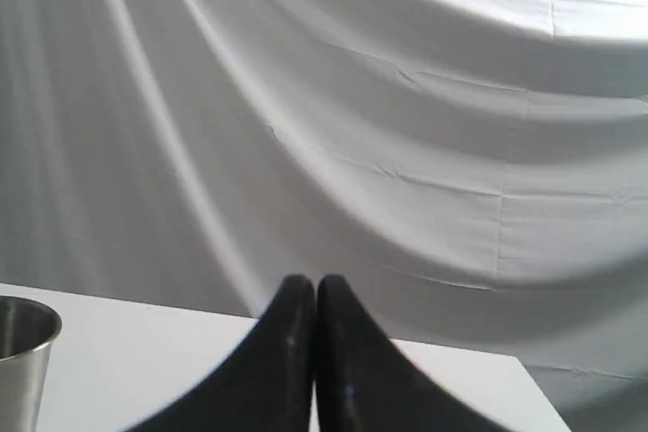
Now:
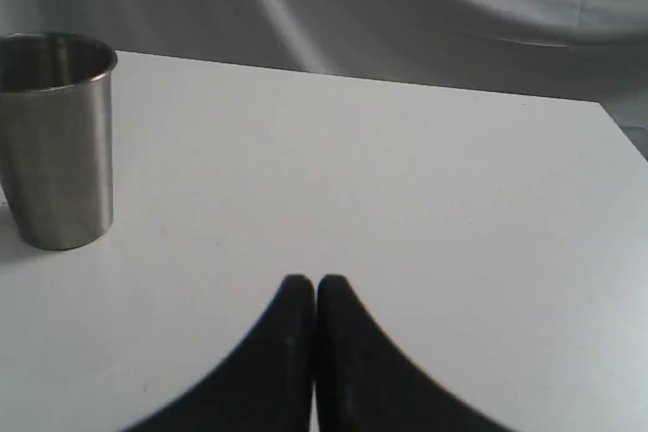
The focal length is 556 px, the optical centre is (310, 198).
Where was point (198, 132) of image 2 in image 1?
[132, 381]
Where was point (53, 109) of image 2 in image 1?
out of view
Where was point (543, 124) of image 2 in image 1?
[471, 373]
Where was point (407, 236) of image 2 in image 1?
out of view
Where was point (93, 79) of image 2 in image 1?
[35, 350]
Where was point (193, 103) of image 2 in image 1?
[131, 347]
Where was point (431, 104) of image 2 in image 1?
hidden
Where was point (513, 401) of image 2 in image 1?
out of view
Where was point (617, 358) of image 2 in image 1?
out of view
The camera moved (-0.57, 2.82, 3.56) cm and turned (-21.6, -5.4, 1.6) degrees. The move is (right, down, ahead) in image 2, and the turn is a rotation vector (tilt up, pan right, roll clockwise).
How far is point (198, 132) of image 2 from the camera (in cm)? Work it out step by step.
In image 1: (132, 381)
Lens distortion: small
Without the rotation = (132, 381) rotated by (21.6, 5.4, -1.6) degrees = (198, 167)
Disparity in y = 167 − 132 = 35 px
Pixels from centre = 167 − 198 = -31 px
Depth = (focal length × move down − pixels from centre × move ahead) ÷ disparity = (556 × 2.82 − (-31) × 3.56) ÷ 35 = (1567.92 − (-110.36)) ÷ 35 = 1678.28 ÷ 35 = 48.0 cm
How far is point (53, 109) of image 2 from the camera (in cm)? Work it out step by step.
In image 1: out of view, so can't triangulate
Depth ≈ 28.3 cm
